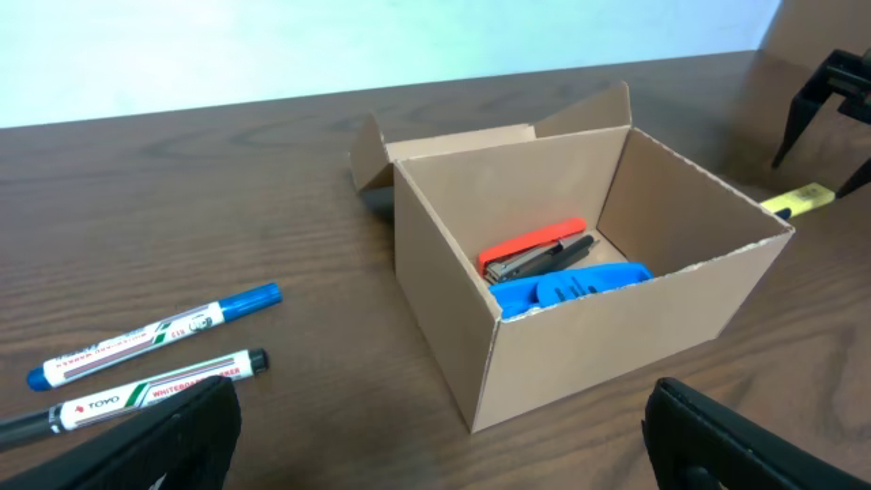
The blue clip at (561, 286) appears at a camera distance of 29.4 cm.
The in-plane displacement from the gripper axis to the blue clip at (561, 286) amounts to 8.2 cm to the right and 8.1 cm down.
